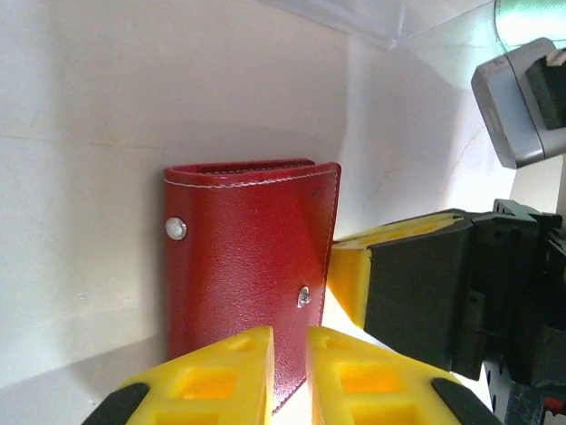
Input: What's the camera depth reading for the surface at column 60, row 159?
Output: 8.5 cm.
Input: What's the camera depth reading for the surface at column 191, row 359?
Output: 7.4 cm.
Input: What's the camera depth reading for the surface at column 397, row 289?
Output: 13.8 cm.
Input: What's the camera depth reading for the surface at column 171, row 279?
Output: 10.7 cm.
